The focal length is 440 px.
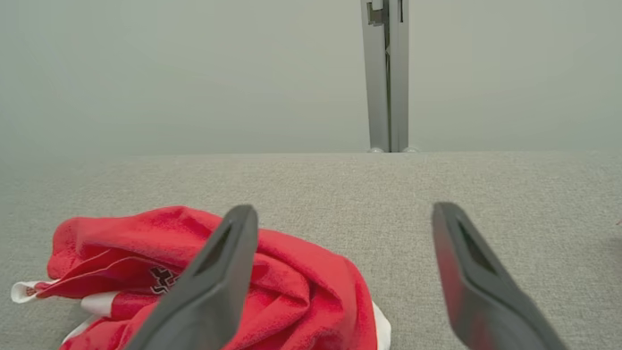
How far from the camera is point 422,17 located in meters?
0.711

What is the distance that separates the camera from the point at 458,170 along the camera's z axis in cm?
46.1

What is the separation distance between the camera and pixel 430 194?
41.7cm

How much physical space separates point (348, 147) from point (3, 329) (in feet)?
2.065

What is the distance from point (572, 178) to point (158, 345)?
1.493 feet

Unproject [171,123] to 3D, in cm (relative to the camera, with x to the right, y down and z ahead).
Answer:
(-28.5, -10.5, 91.4)

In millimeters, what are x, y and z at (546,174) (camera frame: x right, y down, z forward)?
(239, 0, 438)

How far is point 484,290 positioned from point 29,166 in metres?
0.689

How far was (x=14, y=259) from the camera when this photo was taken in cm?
40.4

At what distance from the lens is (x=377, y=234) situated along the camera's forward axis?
368 millimetres

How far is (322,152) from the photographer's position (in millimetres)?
872

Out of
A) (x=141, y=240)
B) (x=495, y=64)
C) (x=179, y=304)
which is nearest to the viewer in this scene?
(x=179, y=304)

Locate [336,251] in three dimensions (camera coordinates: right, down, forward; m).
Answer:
(0.021, 0.061, 0.354)

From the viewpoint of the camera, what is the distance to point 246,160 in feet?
1.781

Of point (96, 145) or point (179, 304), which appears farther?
point (96, 145)

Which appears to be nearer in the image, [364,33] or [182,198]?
[182,198]

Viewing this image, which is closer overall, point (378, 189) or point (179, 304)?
point (179, 304)

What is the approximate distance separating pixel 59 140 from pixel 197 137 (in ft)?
1.105

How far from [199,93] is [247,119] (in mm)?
105

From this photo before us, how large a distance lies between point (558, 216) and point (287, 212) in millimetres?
237

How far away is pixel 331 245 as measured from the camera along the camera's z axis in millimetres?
361

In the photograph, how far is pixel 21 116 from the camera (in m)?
0.991

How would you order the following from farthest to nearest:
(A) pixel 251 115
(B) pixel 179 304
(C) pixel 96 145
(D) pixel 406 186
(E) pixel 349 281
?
1. (C) pixel 96 145
2. (A) pixel 251 115
3. (D) pixel 406 186
4. (E) pixel 349 281
5. (B) pixel 179 304
